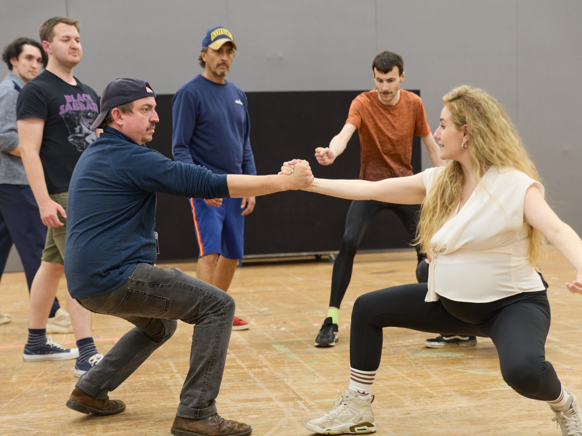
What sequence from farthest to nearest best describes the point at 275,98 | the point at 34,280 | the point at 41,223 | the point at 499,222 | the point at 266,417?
the point at 275,98, the point at 41,223, the point at 34,280, the point at 266,417, the point at 499,222

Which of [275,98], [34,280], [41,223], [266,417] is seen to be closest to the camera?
[266,417]

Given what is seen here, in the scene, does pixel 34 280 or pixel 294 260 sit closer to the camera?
pixel 34 280

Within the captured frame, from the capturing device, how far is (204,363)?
8.12 feet

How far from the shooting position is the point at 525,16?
25.3 ft

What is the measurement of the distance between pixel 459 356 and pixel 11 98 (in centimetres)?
343

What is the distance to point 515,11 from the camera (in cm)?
771

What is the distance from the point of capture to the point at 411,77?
7.53 meters

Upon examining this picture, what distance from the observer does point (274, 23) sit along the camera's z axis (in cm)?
727

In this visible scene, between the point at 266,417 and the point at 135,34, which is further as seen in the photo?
the point at 135,34

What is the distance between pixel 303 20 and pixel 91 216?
5479 mm

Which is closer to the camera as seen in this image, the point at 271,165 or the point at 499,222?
the point at 499,222

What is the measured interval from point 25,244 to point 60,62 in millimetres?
1394

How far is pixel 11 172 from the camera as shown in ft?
14.3

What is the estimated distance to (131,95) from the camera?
8.18ft

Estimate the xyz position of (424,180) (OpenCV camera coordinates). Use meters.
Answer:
(0.56, -0.16, 2.61)

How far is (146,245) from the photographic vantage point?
2538mm

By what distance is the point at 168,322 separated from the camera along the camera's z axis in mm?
2758

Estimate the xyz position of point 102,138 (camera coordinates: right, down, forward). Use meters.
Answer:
(-0.76, -0.32, 2.51)

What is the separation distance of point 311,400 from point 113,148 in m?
1.43

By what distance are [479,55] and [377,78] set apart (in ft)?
13.9

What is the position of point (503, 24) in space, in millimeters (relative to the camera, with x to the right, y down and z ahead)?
(2630, -2399, 7700)

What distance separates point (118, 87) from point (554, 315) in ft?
11.1
